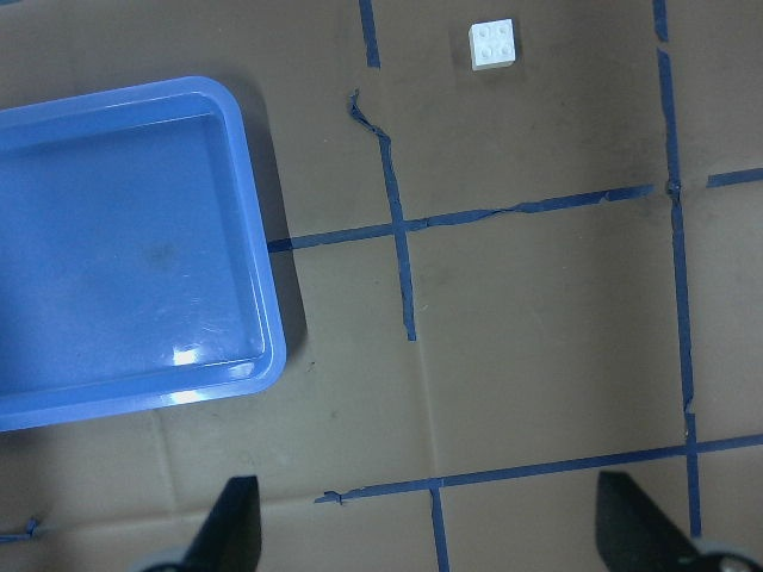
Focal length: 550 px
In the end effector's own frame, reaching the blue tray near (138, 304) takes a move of 232 millimetres left, 4 millimetres up and 338 millimetres forward.
